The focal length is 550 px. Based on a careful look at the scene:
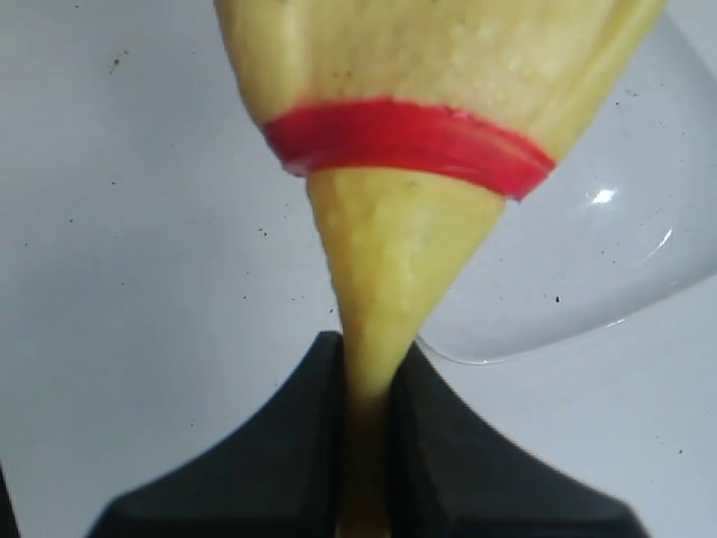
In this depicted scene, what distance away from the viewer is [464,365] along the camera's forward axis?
1.008 ft

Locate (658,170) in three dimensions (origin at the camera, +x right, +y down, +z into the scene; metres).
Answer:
(0.182, -0.046, 0.337)

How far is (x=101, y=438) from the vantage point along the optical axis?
0.990 feet

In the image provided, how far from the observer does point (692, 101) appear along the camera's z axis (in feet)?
1.148

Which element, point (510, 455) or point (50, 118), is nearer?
point (510, 455)

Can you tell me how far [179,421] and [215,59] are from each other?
23.5 centimetres

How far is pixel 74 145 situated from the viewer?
361 millimetres

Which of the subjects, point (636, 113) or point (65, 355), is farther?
point (636, 113)

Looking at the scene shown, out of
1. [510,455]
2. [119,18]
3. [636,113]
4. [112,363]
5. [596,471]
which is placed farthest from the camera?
[119,18]

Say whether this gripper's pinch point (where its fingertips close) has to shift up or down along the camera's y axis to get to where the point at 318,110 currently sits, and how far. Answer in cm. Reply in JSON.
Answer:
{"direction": "up", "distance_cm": 5.7}

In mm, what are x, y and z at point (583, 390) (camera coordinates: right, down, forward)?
(122, 78, 301)

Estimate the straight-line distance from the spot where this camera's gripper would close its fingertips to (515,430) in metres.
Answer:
0.205

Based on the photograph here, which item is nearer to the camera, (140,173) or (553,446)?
(553,446)

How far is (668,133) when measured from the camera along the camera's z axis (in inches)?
13.53

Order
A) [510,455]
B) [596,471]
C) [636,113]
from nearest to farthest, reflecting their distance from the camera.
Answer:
[510,455] → [596,471] → [636,113]

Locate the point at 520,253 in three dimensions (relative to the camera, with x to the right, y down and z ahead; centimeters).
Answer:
(9.5, 0.4, 32.3)

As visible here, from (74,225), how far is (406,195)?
31.1cm

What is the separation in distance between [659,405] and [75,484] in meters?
0.313

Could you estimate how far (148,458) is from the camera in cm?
29.8

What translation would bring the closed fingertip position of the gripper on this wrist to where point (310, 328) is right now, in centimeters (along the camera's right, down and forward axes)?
(-2.8, 1.3, 19.7)

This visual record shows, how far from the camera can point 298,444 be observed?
0.072 m

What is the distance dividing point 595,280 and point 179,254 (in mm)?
244

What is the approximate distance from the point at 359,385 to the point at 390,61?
0.054m

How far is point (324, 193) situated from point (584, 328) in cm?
25.8

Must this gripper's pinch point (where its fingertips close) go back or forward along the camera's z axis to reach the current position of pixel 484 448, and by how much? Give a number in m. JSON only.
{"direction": "back", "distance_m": 0.048}

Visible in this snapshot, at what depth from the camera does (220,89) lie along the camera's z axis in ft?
1.215

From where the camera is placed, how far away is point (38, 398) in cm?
31.0
